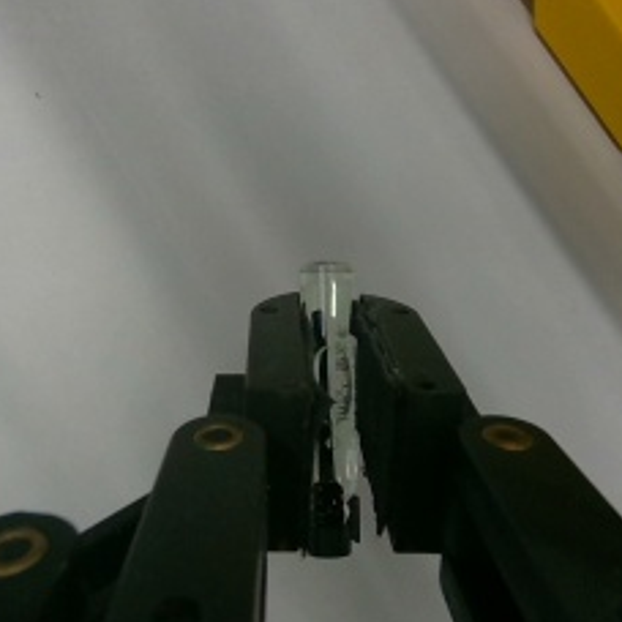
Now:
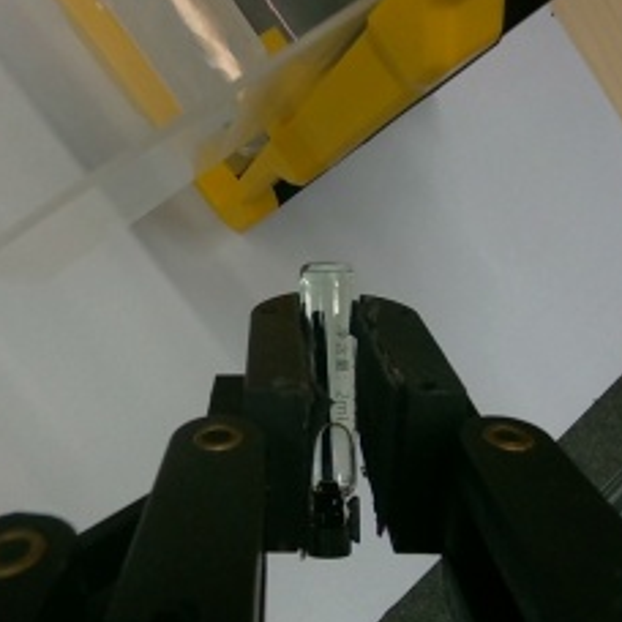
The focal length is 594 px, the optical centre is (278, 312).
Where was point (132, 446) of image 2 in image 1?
out of view
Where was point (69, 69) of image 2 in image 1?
[526, 75]
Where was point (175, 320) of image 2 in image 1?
out of view
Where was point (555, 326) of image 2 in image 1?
out of view
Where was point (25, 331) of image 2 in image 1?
hidden
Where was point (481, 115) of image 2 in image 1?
out of view
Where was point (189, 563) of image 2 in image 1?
on the gripper
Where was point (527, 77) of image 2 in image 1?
out of view
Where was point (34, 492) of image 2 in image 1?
out of view
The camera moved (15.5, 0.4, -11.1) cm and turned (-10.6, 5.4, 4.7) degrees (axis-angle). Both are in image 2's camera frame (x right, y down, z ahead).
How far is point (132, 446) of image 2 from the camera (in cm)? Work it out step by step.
Match in image 1: out of view, so can't triangulate
Depth ≈ 28.7 cm
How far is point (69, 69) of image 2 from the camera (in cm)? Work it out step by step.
Match in image 1: (526, 75)
Lens distortion: small
Corrected for the turn = (526, 75) rotated by (10.6, -5.4, -4.7) degrees = (458, -72)
Disparity in x = 458 - 69 = 389 px
Pixels from centre = 458 - 278 = 180 px
Depth = (focal length × move right - pixels from centre × move ahead) / disparity = (594 × 15.5 - 180 × (-11.1)) / 389 = (9207 - (-1998)) / 389 = 11205 / 389 = 28.8 cm
